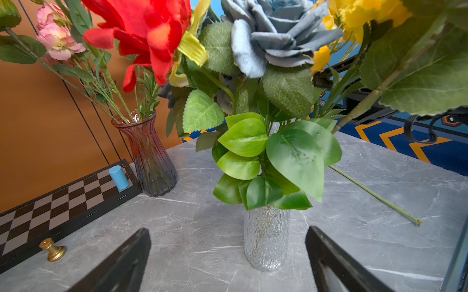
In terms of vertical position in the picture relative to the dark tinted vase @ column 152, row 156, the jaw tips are further down.
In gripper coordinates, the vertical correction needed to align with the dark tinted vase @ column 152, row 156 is 13.3 centimetres down.
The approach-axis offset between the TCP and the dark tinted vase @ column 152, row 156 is 30.2 centimetres.
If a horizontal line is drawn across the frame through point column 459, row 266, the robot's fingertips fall above it.
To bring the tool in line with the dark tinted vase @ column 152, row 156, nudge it left.
